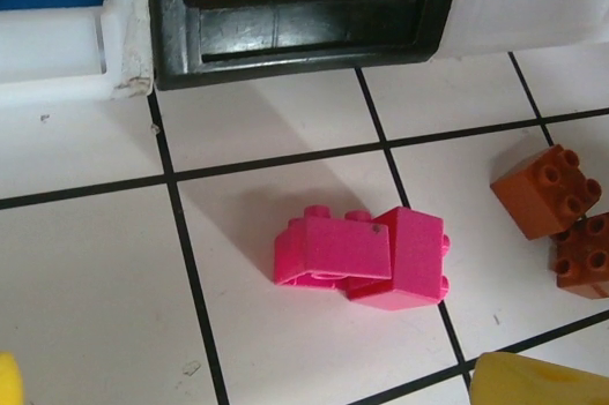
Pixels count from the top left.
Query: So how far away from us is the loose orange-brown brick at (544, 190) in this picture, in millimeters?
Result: 200 millimeters
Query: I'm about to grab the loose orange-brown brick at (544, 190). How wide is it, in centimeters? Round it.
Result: 4 centimeters
